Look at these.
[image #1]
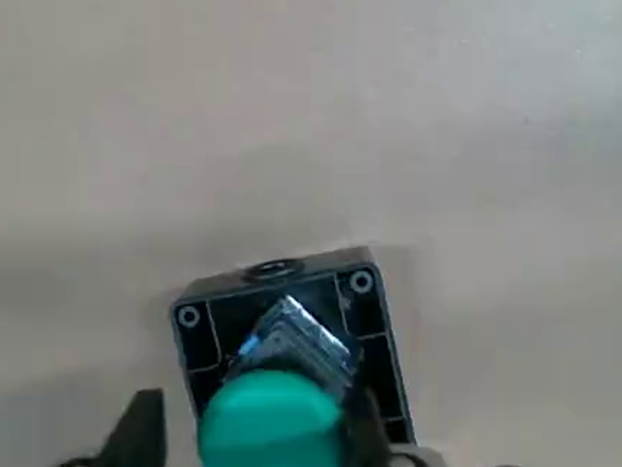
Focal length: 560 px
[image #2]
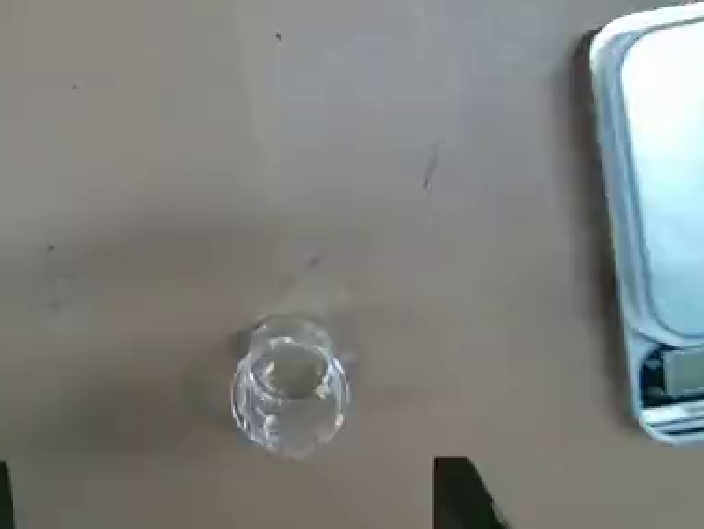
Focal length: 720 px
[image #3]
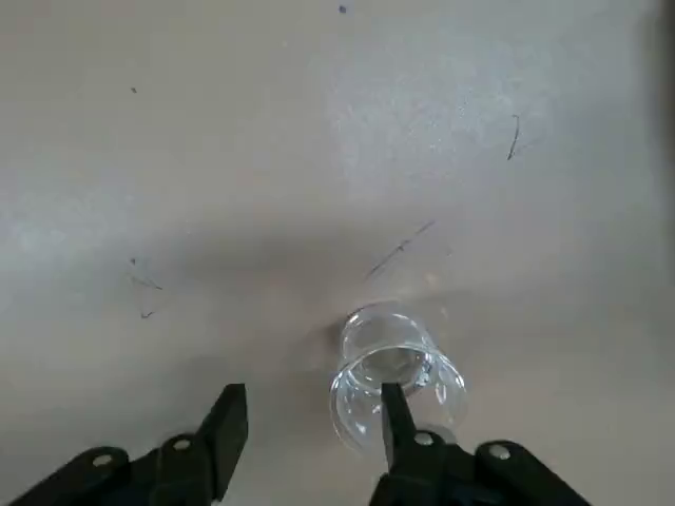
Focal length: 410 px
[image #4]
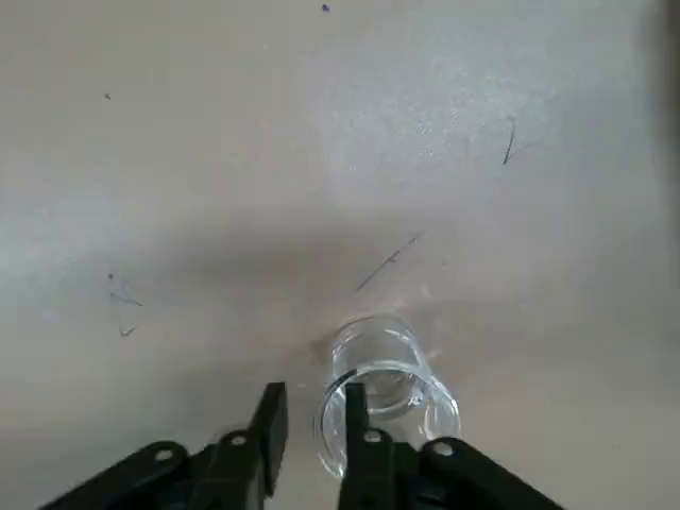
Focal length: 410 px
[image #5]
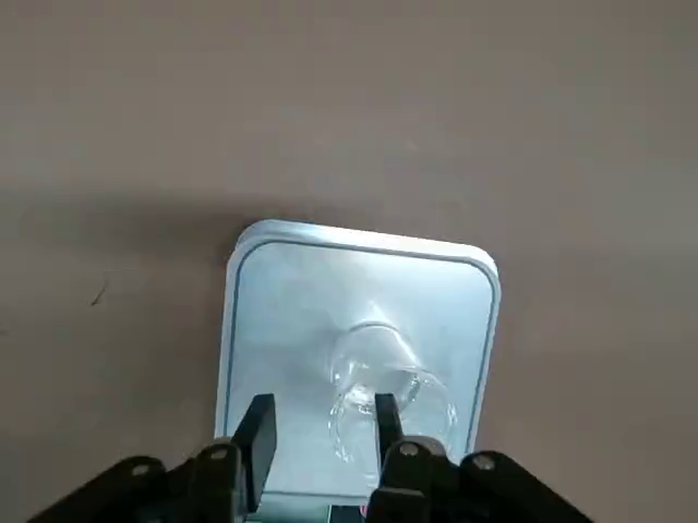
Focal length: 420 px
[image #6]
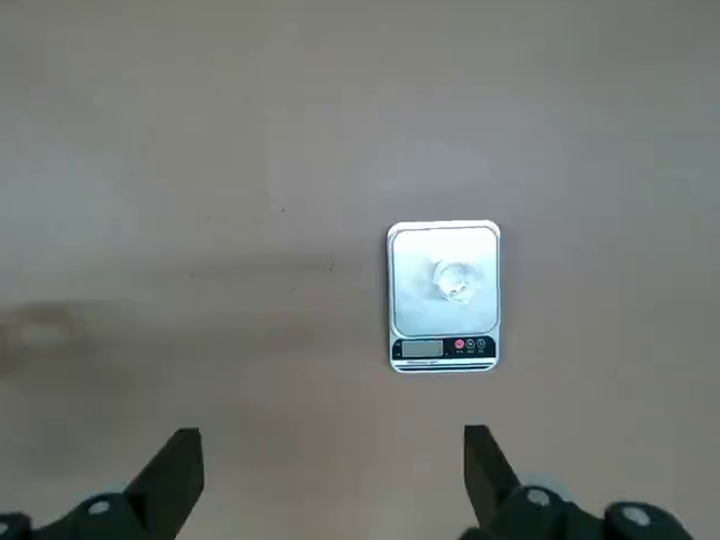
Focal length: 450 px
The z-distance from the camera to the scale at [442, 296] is 58 centimeters.
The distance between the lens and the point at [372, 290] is 61 centimeters.
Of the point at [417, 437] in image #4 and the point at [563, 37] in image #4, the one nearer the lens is the point at [563, 37] in image #4.
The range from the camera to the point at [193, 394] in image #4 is 20 centimeters.
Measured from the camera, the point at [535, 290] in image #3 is 20 centimeters away.
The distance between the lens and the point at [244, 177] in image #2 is 35 centimeters.
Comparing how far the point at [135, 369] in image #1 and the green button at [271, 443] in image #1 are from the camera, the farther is the point at [135, 369] in image #1.
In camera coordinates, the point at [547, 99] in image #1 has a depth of 21 centimeters.
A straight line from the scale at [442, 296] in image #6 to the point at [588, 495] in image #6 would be 37 centimeters long.
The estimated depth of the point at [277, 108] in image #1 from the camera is 21 centimeters.
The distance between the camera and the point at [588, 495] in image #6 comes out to 63 centimeters.
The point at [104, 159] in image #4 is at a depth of 18 centimeters.
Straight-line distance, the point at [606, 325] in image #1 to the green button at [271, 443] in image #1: 14 centimeters.
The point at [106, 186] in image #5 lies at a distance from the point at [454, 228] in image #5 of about 20 centimeters.
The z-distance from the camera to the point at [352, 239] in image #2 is 36 centimeters.
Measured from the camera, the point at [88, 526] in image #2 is 37 centimeters away.
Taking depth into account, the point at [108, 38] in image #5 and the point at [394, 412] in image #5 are 23 centimeters apart.
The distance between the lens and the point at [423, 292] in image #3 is 20 centimeters.
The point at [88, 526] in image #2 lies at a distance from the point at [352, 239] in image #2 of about 20 centimeters.
